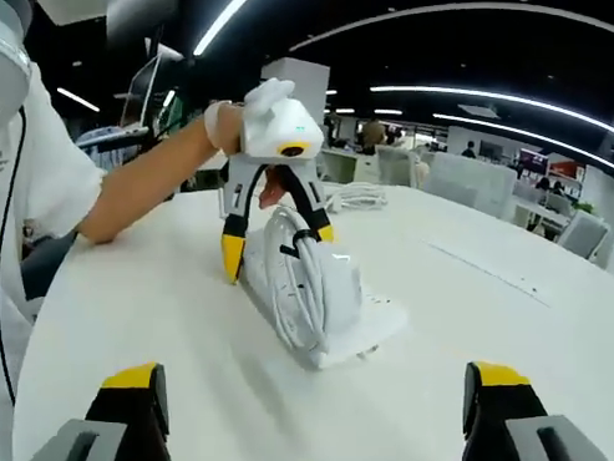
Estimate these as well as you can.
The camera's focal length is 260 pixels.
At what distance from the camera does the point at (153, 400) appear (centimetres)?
6.8
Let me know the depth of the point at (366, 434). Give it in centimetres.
11.4
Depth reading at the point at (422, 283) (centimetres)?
29.4
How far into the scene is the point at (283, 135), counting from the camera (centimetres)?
23.8
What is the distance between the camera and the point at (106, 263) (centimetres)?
27.5
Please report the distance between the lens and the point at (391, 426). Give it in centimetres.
11.9
